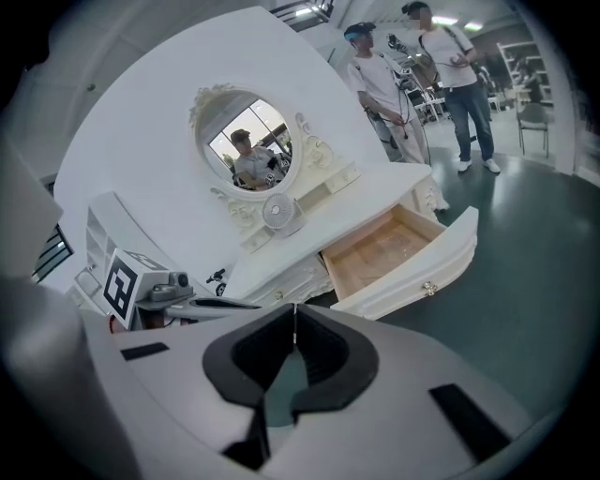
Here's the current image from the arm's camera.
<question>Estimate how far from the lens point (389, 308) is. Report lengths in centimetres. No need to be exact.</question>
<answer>It's roughly 28 centimetres from the lens.</answer>
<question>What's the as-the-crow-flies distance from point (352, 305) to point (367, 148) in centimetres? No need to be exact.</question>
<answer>roughly 82 centimetres</answer>
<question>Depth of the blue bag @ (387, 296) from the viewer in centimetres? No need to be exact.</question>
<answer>I'd need a view that shows the blue bag, and this one doesn't.</answer>
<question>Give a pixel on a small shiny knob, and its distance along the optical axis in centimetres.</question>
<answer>(427, 289), 23 centimetres</answer>
